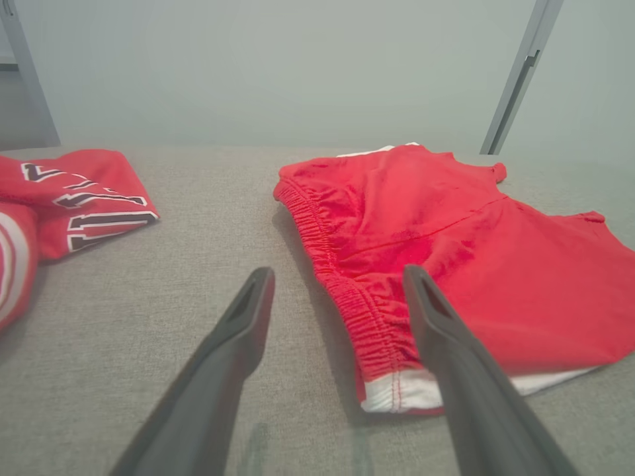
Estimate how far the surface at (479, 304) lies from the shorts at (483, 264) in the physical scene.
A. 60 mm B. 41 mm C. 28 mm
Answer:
B. 41 mm
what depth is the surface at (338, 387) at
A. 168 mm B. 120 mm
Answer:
A. 168 mm
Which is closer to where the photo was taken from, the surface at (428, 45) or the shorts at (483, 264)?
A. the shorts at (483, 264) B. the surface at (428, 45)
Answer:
A. the shorts at (483, 264)
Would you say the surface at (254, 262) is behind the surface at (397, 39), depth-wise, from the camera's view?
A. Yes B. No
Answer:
B. No
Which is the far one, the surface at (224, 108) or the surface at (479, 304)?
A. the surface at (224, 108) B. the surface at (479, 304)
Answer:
A. the surface at (224, 108)
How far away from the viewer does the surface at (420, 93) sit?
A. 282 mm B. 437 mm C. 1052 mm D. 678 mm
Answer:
D. 678 mm
